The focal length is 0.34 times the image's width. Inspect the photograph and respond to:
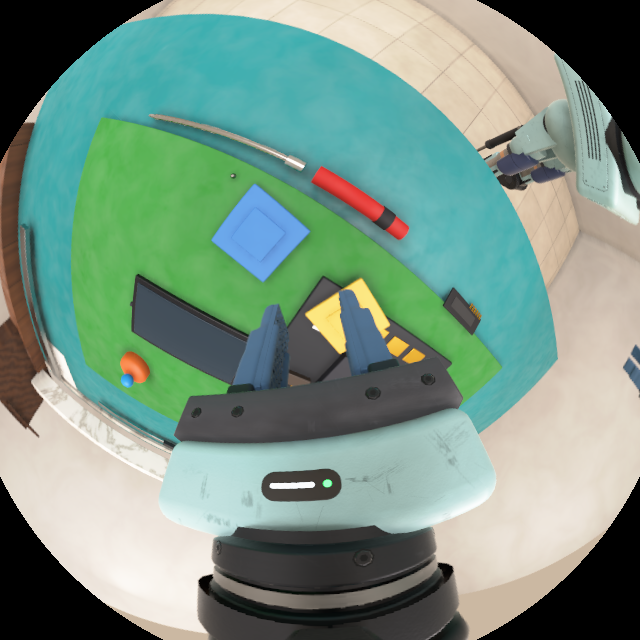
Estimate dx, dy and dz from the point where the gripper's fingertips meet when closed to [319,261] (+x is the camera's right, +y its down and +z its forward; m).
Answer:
(0.005, -0.065, 0.095)

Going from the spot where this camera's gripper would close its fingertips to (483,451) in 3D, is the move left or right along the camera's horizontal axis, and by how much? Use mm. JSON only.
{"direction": "right", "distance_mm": 45}

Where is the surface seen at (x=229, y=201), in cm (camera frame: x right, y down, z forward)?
(-10.2, -13.4, 20.2)

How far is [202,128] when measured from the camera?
0.14 meters

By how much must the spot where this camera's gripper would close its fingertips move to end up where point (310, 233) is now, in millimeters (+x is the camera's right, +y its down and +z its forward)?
(-5, -94, 77)

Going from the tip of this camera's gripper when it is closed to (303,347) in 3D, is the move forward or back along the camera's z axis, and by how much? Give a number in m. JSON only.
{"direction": "forward", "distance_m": 0.152}

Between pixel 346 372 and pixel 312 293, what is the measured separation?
135 mm

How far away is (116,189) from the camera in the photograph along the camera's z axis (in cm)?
16.1

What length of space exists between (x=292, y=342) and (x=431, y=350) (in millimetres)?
228

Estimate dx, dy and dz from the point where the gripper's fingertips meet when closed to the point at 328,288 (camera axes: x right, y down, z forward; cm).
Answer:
(1.6, -3.4, 10.6)

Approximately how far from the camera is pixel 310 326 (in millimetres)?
287

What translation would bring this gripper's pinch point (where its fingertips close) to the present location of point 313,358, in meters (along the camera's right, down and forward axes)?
(-0.004, 0.062, 0.165)

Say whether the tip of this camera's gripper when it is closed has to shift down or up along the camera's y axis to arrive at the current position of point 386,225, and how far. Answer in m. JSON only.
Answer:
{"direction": "up", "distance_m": 0.100}

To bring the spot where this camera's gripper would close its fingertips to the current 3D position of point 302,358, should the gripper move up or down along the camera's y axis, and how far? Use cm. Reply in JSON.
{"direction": "down", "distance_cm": 6.2}

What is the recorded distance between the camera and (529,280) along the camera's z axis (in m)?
0.28

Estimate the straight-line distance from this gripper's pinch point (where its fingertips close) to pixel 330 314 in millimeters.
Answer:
119

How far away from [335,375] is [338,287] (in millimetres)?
139

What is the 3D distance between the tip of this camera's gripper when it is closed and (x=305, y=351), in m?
0.17

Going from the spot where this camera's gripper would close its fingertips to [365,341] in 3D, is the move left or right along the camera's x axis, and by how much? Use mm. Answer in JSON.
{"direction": "right", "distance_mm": 26}

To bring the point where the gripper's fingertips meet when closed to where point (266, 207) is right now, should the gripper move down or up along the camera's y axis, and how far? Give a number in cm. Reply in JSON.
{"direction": "up", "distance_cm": 11.8}
